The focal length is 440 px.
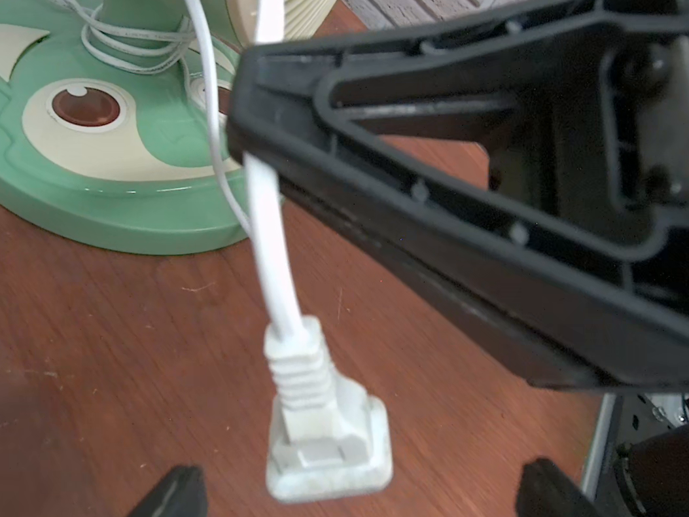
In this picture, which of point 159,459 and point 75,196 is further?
point 75,196

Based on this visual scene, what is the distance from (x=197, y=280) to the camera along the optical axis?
0.250m

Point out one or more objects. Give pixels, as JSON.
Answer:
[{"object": "plug", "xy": [327, 454]}]

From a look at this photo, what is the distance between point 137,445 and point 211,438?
3.0 cm

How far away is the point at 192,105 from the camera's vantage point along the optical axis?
27.8 centimetres

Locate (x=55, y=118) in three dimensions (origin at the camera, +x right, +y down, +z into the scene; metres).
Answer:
(-0.150, -0.070, 0.232)

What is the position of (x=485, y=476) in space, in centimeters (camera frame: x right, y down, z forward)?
(8.6, 12.2, 27.3)

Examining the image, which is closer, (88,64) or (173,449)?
(173,449)

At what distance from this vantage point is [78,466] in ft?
0.610

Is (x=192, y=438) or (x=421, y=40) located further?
(x=192, y=438)

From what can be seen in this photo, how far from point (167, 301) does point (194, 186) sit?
6.1 centimetres

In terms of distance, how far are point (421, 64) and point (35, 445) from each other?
0.196 m

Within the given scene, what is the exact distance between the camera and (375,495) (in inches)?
9.25

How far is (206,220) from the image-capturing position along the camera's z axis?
0.249m

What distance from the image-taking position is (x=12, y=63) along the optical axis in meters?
0.242

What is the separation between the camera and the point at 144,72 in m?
0.267

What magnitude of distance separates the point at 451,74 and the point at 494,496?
256 millimetres

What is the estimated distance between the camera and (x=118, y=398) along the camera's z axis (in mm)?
204
